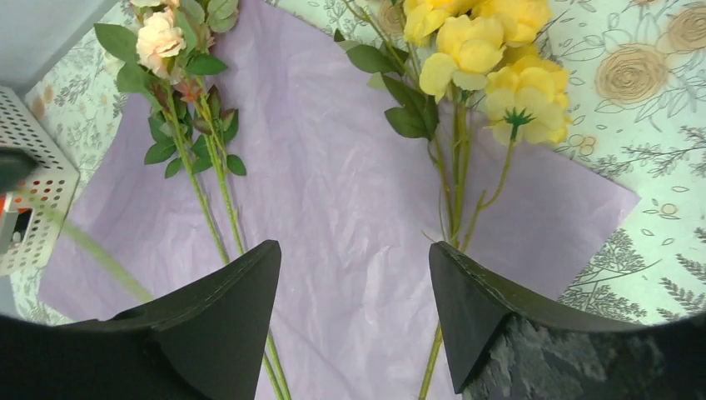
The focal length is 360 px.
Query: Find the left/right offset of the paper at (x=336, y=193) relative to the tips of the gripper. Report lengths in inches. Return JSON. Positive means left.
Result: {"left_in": 0.7}
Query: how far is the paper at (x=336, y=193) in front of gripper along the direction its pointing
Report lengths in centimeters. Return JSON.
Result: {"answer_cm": 15.0}
